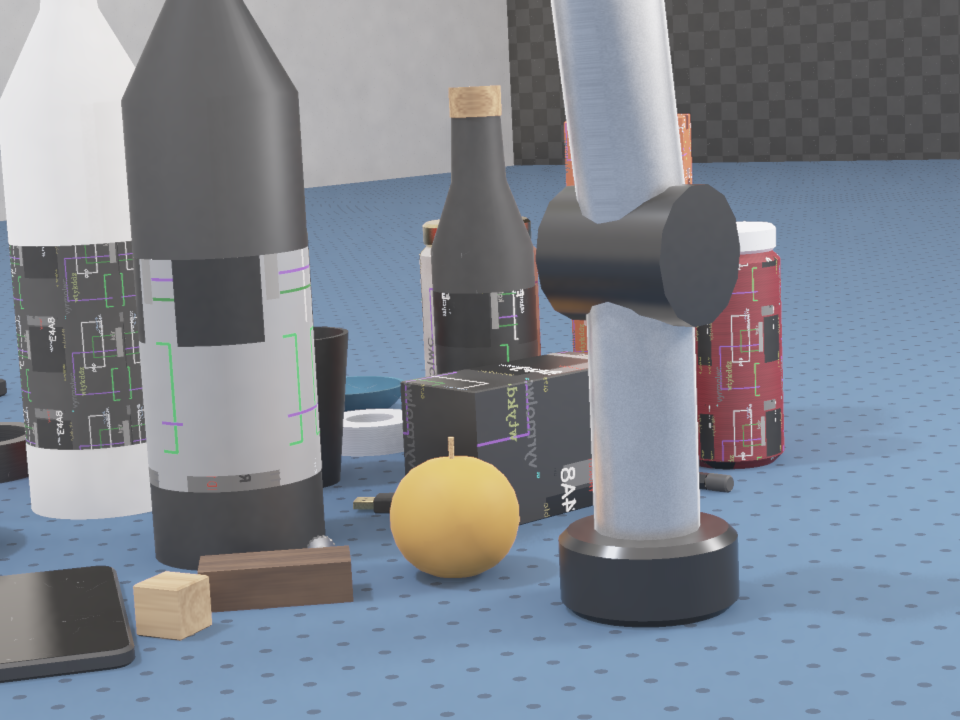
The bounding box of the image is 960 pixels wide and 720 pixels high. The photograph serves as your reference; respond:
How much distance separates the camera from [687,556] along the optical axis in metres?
0.764

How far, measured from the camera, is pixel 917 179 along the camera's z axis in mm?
3680

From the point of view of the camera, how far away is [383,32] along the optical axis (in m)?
4.685

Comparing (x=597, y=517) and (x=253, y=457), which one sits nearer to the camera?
(x=597, y=517)

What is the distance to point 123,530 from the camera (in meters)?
0.991

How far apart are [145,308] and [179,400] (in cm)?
4.9

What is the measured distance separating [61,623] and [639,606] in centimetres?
25.2

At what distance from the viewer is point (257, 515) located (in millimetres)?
894

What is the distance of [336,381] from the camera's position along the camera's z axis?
1.066m

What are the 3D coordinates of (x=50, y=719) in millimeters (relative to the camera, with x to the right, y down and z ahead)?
(-164, 137, 691)

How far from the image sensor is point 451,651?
75.1 centimetres

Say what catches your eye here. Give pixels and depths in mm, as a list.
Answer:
- block [278, 578]: 825 mm
- cube [172, 605]: 781 mm

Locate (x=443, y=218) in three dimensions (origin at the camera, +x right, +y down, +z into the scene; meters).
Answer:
(-0.021, -0.081, 1.040)

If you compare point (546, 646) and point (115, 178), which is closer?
point (546, 646)

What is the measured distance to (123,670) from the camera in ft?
2.449

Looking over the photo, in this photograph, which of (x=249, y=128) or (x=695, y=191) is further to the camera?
(x=249, y=128)

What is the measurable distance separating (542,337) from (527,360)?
638 mm

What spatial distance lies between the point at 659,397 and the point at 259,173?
0.236 m
